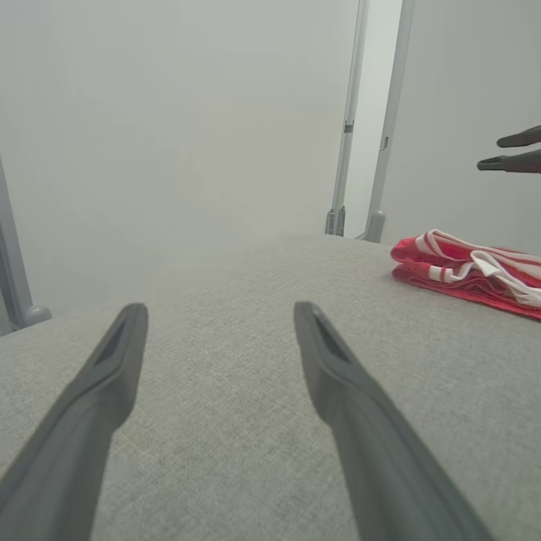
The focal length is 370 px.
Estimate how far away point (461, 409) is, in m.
0.19
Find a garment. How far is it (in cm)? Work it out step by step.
Position in the image: (495, 276)
Opposite edges: (516, 313), (533, 256)
Apparent span = √((533 - 516)² + (313 - 256)²) = 59 px
True span ≈ 4.9 cm
Distance from the camera = focal length × true span / apparent span = 370 × 4.9 / 59 = 30.7 cm
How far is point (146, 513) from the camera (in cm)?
13.8
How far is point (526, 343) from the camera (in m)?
0.25
